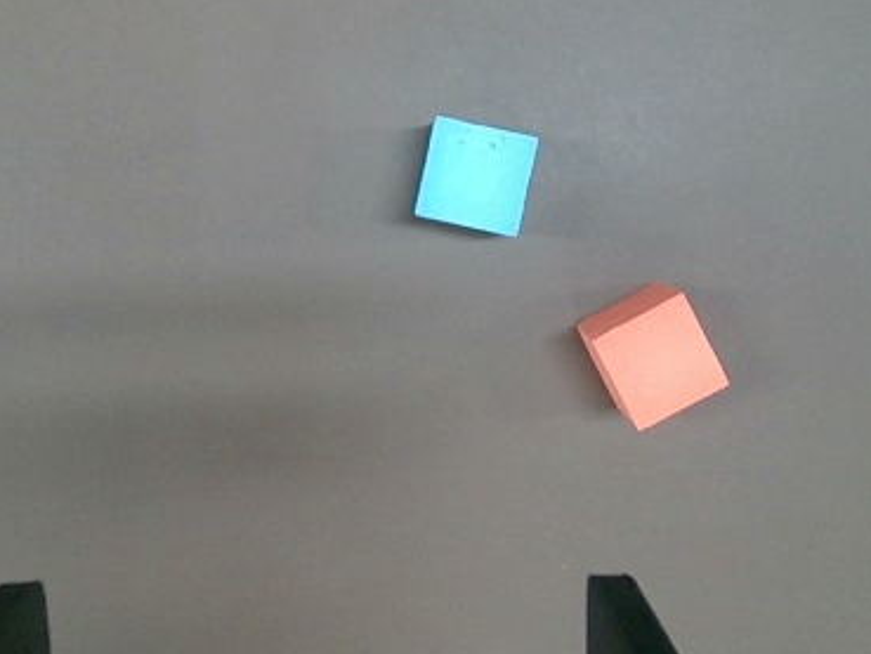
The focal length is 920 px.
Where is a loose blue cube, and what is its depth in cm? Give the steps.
Position in the image: (475, 178)
Edges: (420, 166), (529, 189)
Size in pixels = sqrt((529 - 420)^2 + (189 - 166)^2) = 111 px
True size: about 6.4 cm
Depth = focal length * true size / size in pixels = 920 * 6.4 / 111 = 53.0 cm
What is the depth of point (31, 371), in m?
0.603
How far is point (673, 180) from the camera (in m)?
0.585
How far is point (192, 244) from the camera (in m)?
0.594
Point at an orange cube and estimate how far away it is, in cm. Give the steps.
Position in the image: (652, 357)
Edges: (624, 297), (681, 411)
Size in pixels = sqrt((681 - 624)^2 + (411 - 297)^2) = 127 px
True size: about 7.7 cm
Depth = focal length * true size / size in pixels = 920 * 7.7 / 127 = 55.8 cm
